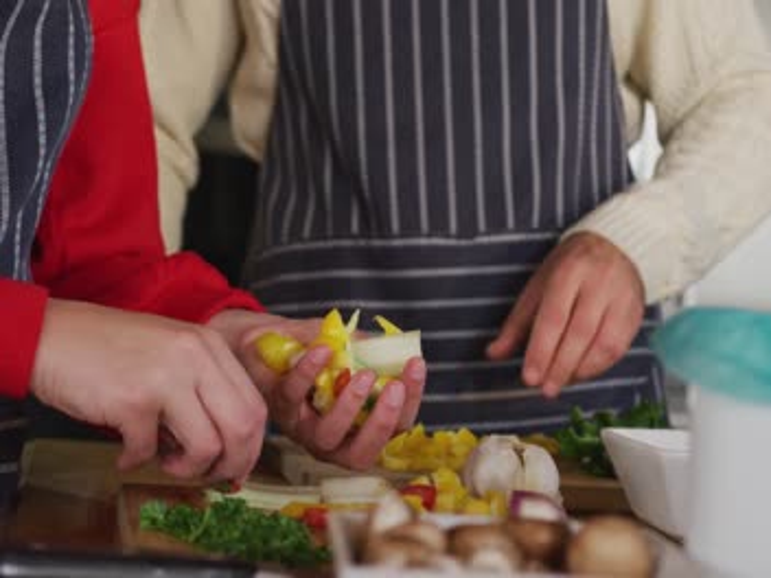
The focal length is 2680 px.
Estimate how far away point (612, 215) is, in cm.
247.8
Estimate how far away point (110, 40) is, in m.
2.137
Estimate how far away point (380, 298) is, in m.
2.550
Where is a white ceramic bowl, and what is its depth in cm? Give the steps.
Position in the image: (651, 474)
Opposite edges: (634, 430), (680, 537)
Span in pixels = sqrt((680 - 634)^2 + (537 - 430)^2) = 116 px
Actual span ≈ 7.5 cm
Distance = focal length * actual span / span in pixels = 2680 * 7.5 / 116 = 173.3 cm
